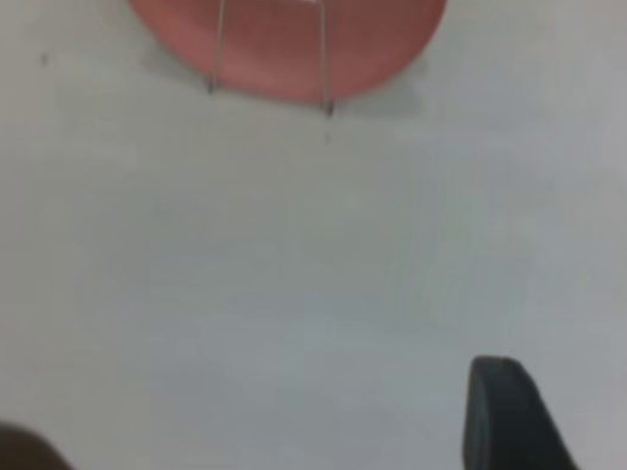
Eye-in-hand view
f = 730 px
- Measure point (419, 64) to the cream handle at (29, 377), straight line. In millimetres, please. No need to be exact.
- I don't see a cream handle.
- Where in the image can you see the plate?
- (383, 6)
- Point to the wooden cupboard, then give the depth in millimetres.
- I don't see the wooden cupboard anywhere in the frame.
